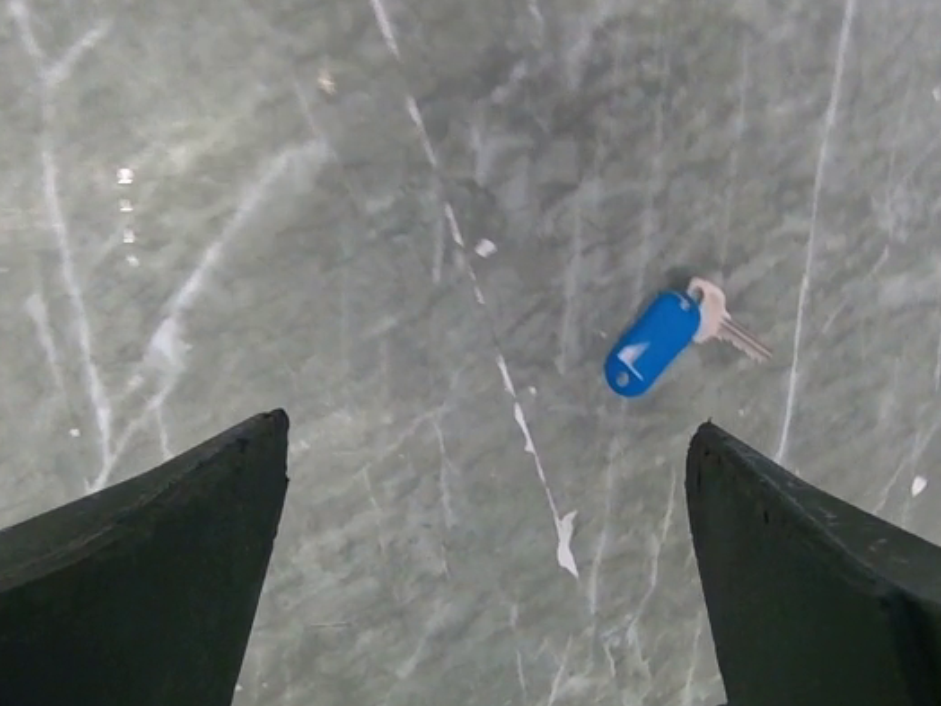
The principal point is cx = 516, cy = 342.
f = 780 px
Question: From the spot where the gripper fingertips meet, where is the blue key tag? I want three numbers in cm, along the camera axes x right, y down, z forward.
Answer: (6.2, -2.0, 15.7)

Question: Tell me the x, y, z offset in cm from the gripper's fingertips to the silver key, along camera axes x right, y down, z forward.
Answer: (9.0, -2.4, 17.6)

